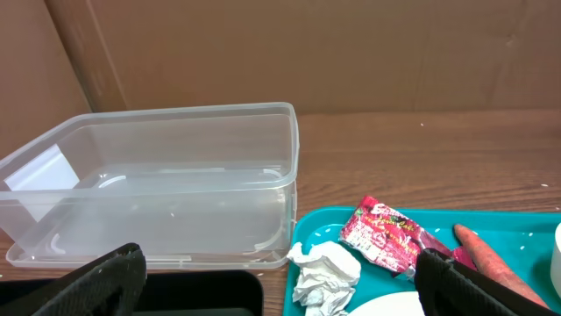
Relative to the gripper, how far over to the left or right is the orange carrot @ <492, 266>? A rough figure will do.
Should be 19 cm right.
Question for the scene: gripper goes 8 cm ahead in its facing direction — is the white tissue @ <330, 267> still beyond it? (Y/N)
Y
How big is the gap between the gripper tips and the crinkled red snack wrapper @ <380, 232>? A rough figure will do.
The gap is 23 cm.
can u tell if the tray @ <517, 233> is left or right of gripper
Right, that's it.
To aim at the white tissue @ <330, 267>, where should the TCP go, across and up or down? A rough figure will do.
4 cm right and 12 cm down, roughly.
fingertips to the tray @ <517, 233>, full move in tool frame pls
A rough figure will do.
Go 25 cm right, 13 cm down and 17 cm forward.
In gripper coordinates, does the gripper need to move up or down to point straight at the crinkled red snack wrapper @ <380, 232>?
The gripper should go down.
